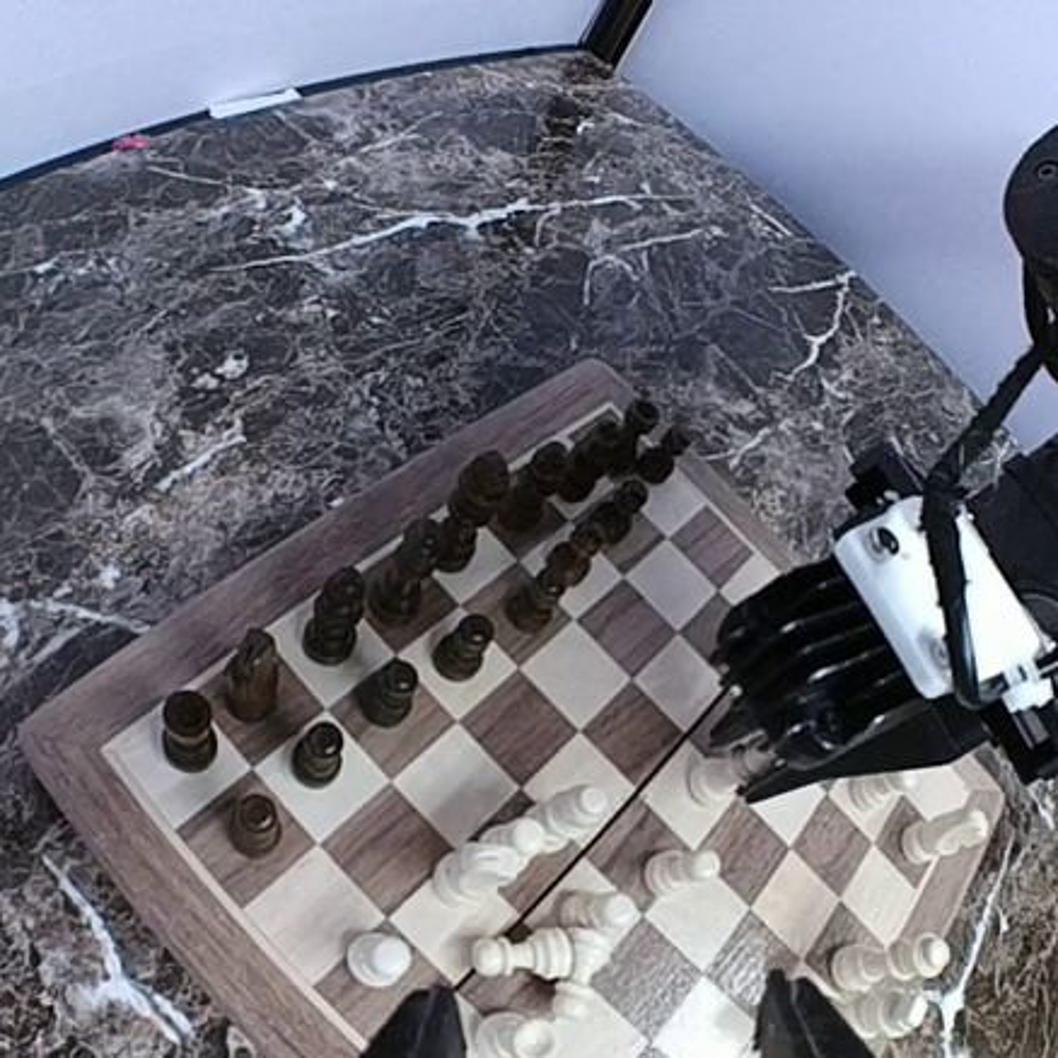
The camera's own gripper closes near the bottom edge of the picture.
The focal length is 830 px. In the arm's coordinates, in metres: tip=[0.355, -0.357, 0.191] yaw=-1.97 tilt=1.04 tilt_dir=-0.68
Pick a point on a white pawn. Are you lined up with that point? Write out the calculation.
White pawn: at (933, 839)
Spot straight below the gripper: (371, 1029)
Gap right in the picture ≈ 0.205 m
Gap up in the picture ≈ 0.068 m
Picture right, in the arm's axes = (cos(yaw), sin(yaw)) = (cos(-1.97), sin(-1.97)) = (-0.389, -0.921)
Picture up, in the arm's axes = (-sin(yaw), cos(yaw)) = (0.921, -0.389)
Move = gap right × picture right + gap up × picture up = 0.205 × (-0.389, -0.921) + 0.068 × (0.921, -0.389) = (-0.017, -0.215) m
Goal = tip + move = (0.355, -0.357) + (-0.017, -0.215) = (0.338, -0.572) m
Length of the move = √((-0.017)² + (-0.215)²) = 0.216 m
Lined up (within 0.02 m)? 0.216 ≥ 0.02, so no
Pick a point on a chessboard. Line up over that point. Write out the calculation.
Chessboard: at (600, 699)
Spot straight below the gripper: (371, 1029)
Gap right in the picture ≈ 0.067 m
Gap up in the picture ≈ 0.115 m
Picture right, in the arm's axes = (cos(yaw), sin(yaw)) = (cos(-1.97), sin(-1.97)) = (-0.389, -0.921)
Picture up, in the arm's axes = (-sin(yaw), cos(yaw)) = (0.921, -0.389)
Move = gap right × picture right + gap up × picture up = 0.067 × (-0.389, -0.921) + 0.115 × (0.921, -0.389) = (0.080, -0.106) m
Goal = tip + move = (0.355, -0.357) + (0.080, -0.106) = (0.435, -0.463) m
Length of the move = √(0.080² + (-0.106)²) = 0.133 m
Lined up already (within 0.02 m)? 0.133 ≥ 0.02, so no
